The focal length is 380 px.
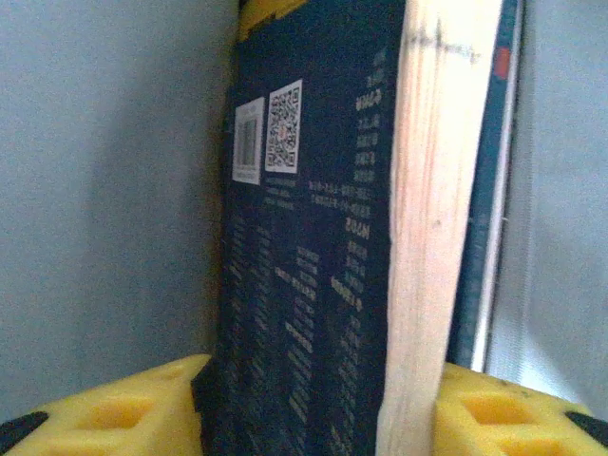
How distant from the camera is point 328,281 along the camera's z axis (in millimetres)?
88

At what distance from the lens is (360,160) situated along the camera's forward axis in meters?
0.077

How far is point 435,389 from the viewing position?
0.215 feet

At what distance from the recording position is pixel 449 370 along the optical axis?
79 mm

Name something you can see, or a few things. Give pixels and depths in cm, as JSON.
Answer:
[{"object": "dark blue book", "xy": [304, 237], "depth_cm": 9.9}]

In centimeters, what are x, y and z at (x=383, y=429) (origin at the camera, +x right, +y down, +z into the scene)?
(1.5, 3.6, 6.8)

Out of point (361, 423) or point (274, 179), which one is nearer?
point (361, 423)

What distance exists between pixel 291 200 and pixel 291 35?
0.175ft

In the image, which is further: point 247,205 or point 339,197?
point 247,205

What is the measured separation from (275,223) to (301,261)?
21 mm

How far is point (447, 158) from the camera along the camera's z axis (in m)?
0.061

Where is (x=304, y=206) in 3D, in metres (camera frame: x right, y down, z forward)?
(0.000, -0.007, 0.100)

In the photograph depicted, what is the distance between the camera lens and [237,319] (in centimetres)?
15.1

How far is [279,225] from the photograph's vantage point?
0.114 metres

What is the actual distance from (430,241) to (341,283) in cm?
2.6

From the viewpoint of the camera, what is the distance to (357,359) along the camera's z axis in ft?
0.249

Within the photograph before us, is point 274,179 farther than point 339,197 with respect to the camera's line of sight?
Yes

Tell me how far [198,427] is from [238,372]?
71 mm
